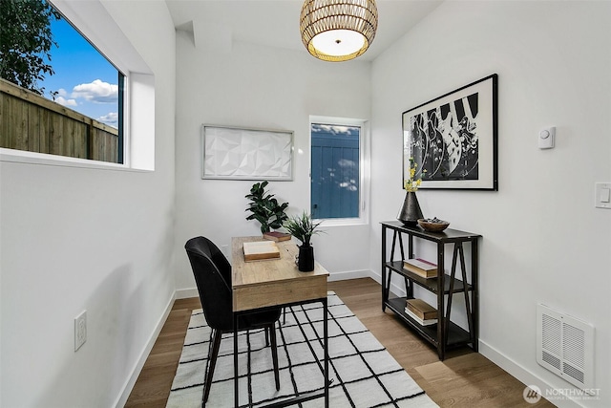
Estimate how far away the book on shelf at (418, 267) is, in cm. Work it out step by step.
Endpoints: (403, 261), (437, 274)
True span ≈ 30.5 cm
Apparent span = sqrt((437 - 403)^2 + (274 - 261)^2) = 36 px
Focal length ≈ 270 px
Distance from the camera = focal length * true span / apparent span = 270 * 30.5 / 36 = 228.8 cm
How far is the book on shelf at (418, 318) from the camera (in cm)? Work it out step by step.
Endpoints: (404, 310), (437, 322)
True span ≈ 28.2 cm
Apparent span = sqrt((437 - 404)^2 + (322 - 310)^2) = 35 px
Distance from the camera = focal length * true span / apparent span = 270 * 28.2 / 35 = 217.5 cm
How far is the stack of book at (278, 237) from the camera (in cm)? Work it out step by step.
Endpoints: (262, 236), (291, 236)
True span ≈ 26.8 cm
Apparent span = 291 - 262 = 29 px
Distance from the camera = focal length * true span / apparent span = 270 * 26.8 / 29 = 249.5 cm
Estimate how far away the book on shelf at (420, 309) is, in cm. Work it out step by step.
Endpoints: (406, 299), (436, 318)
True span ≈ 29.3 cm
Apparent span = sqrt((436 - 406)^2 + (318 - 299)^2) = 36 px
Distance from the camera = focal length * true span / apparent span = 270 * 29.3 / 36 = 219.8 cm
